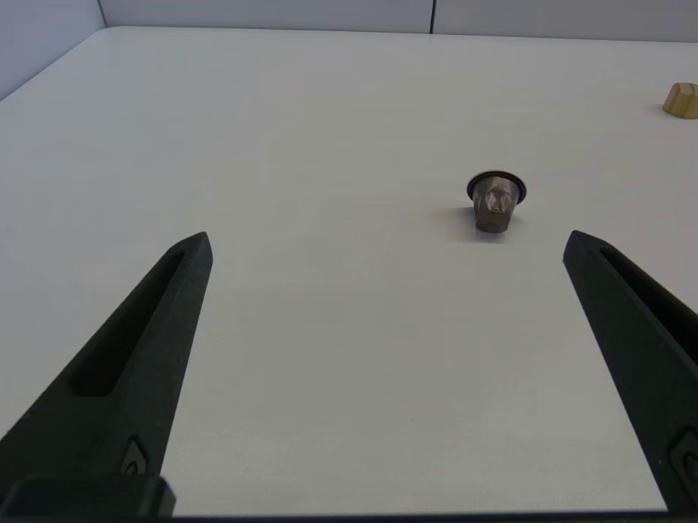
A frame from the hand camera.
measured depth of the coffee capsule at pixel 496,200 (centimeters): 27.2
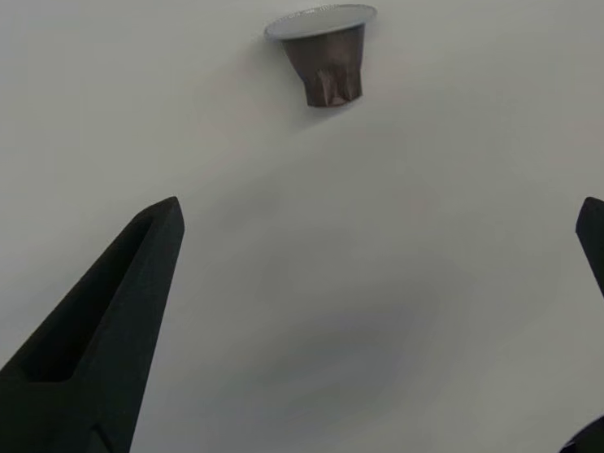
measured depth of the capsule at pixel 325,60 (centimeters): 15.8
